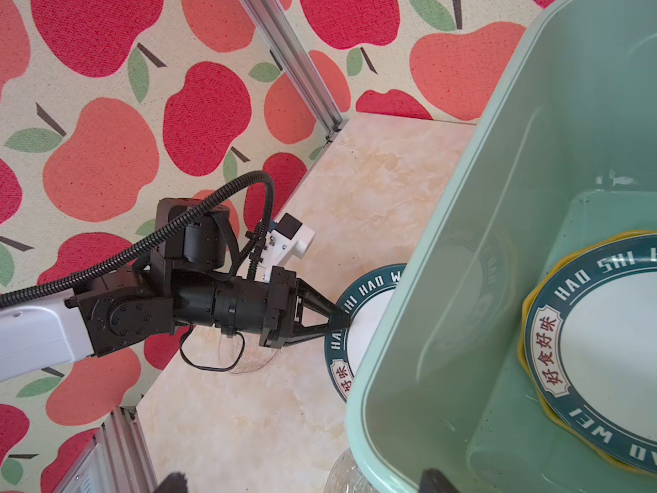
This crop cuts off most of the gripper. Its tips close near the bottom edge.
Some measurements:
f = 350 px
[request] For the gripper to line up with the plastic bin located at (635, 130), what vertical move in the end effector's frame is needed, in m? Leave out the unit. Count down as positive.
[reply] -0.069
[request] How far left or right should I steer the arm to line up with the plastic bin, in m? Leave out the unit. Positive means right.
[reply] 0.295
[request] What's the forward offset of the plastic bin from the fingertips along the tool axis, in m? Leave out the unit.
[reply] 0.265
